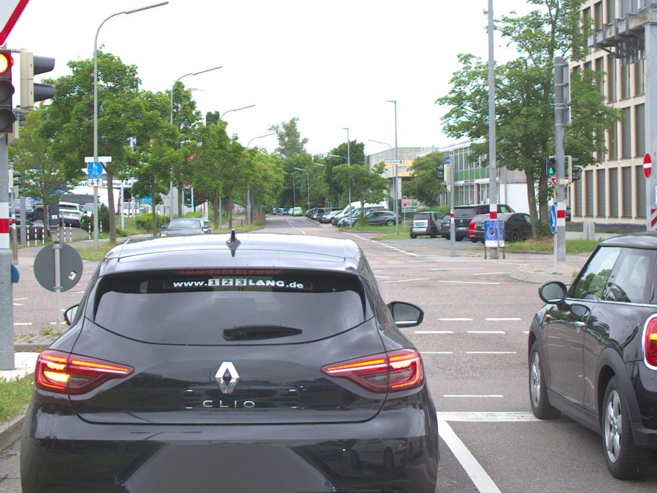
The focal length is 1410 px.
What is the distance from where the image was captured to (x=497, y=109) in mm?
57051

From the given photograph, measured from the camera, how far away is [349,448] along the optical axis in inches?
212

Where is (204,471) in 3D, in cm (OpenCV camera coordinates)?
(-47, 85, 537)

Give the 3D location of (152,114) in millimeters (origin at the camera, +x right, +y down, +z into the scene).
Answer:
(-6899, -5129, 54906)

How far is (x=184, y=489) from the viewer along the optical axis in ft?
17.4

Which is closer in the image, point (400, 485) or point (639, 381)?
point (400, 485)

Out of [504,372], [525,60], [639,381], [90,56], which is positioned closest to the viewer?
[639,381]

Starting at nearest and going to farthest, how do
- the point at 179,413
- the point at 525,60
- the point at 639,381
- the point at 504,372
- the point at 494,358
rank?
1. the point at 179,413
2. the point at 639,381
3. the point at 504,372
4. the point at 494,358
5. the point at 525,60

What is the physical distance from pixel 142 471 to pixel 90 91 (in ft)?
170

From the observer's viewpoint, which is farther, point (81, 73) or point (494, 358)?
point (81, 73)

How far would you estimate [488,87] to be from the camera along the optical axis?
57125mm

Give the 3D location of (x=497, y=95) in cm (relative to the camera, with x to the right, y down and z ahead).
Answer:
(690, -611, 5764)

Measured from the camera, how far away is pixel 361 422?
17.6ft

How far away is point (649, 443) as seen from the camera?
7.66 m

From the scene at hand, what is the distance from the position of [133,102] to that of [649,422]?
48437 millimetres

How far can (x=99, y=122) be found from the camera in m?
54.4

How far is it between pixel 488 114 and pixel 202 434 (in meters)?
52.8

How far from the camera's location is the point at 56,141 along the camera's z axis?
66209 millimetres

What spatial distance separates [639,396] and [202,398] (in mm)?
3281

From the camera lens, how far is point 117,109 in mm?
54870

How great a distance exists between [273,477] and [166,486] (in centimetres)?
49

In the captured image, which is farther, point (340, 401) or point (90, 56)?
point (90, 56)

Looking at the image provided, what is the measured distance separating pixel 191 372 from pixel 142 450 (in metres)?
0.34
